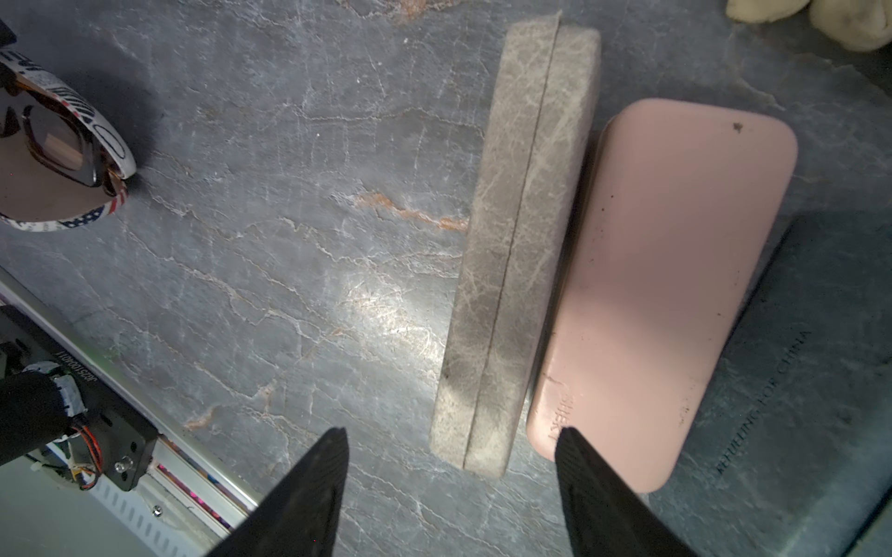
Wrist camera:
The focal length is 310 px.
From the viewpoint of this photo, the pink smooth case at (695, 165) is 12.3 centimetres away.
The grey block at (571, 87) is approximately 1.7 centimetres in width.
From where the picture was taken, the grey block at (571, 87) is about 9.9 centimetres away.
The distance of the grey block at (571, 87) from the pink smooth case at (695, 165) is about 6.5 centimetres.
